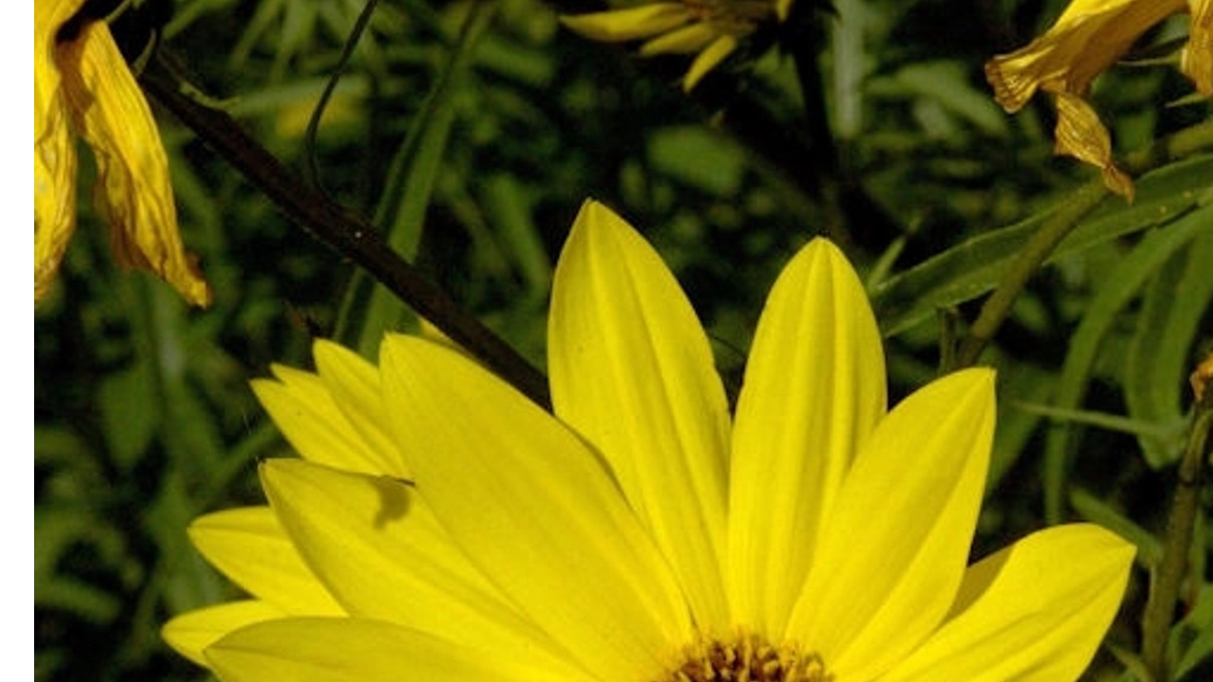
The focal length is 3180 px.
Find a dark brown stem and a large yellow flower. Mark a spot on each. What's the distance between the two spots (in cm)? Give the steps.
Dark brown stem: pixel (343, 234), depth ≈ 22.1 cm
Large yellow flower: pixel (656, 680), depth ≈ 23.7 cm
Offset in the image plane ≈ 3.7 cm
Depth offset = 23.7 - 22.1 = 1.6 cm
Distance = √(offset in the image plane² + depth offset²) = √(3.7² + 1.6²) = 4.0 cm
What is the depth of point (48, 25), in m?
0.220
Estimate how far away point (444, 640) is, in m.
0.227
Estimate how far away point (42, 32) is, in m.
0.220
